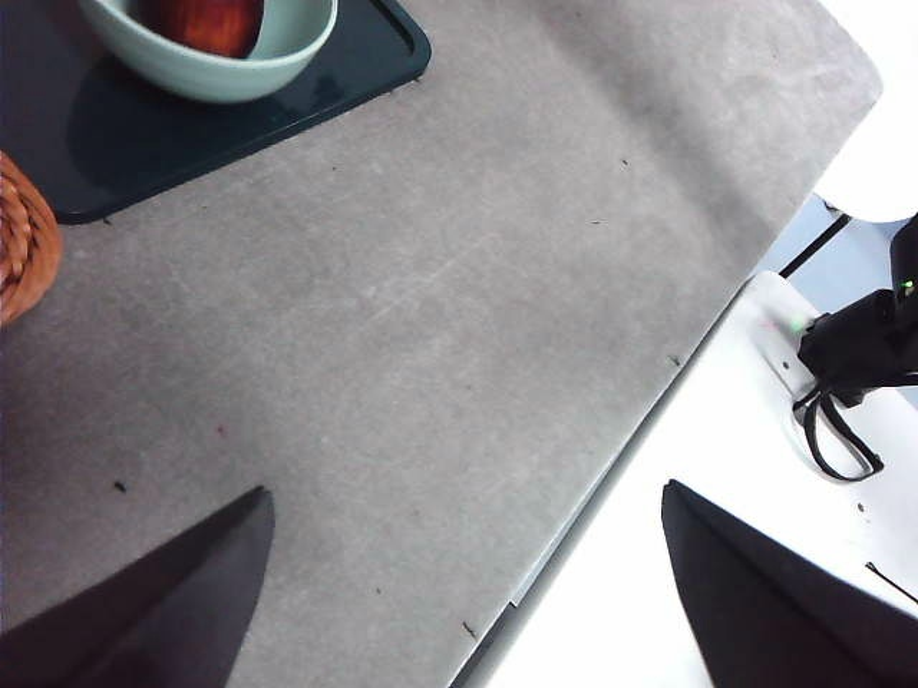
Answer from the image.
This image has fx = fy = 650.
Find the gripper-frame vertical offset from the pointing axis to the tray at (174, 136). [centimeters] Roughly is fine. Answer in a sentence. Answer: The TCP, moving up or down in the gripper frame to center on the tray at (174, 136), needs to go 5cm up.
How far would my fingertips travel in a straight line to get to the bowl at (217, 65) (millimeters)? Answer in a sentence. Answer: Right now, the bowl at (217, 65) is 254mm from the gripper tips.
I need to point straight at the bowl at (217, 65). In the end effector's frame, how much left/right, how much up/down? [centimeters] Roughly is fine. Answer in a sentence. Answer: In gripper coordinates, pointing the fingers straight at the bowl at (217, 65) calls for a shift of 11cm to the left and 9cm up.
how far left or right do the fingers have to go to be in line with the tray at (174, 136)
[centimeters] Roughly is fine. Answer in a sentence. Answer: In the left-right direction, the tray at (174, 136) is displaced from the claw by 15cm to the left.
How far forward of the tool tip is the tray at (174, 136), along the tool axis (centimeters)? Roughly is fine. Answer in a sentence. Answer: Along the gripper's pointing direction, the tray at (174, 136) lies ahead of the fingertips by 24cm.
